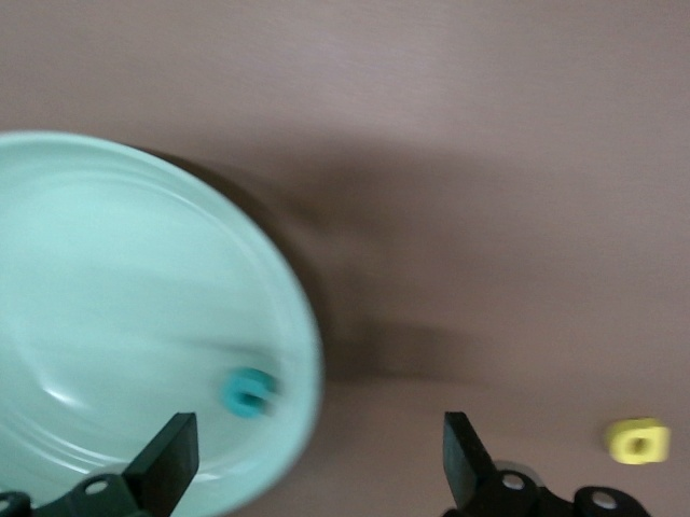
[INFO] straight-line distance the surface at (224, 168) to the surface at (506, 256): 13.2 cm
[INFO] Euclidean the surface at (115, 181)–the surface at (135, 116): 2.8 cm
[INFO] depth order the surface at (115, 181) vs the surface at (153, 473) - farther: the surface at (115, 181)
[INFO] the surface at (135, 116) z-depth: 17.3 cm
[INFO] measured depth of the surface at (138, 131): 17.5 cm
[INFO] distance from camera to the surface at (506, 256): 19.1 cm
[INFO] distance from camera to the surface at (224, 168): 18.0 cm
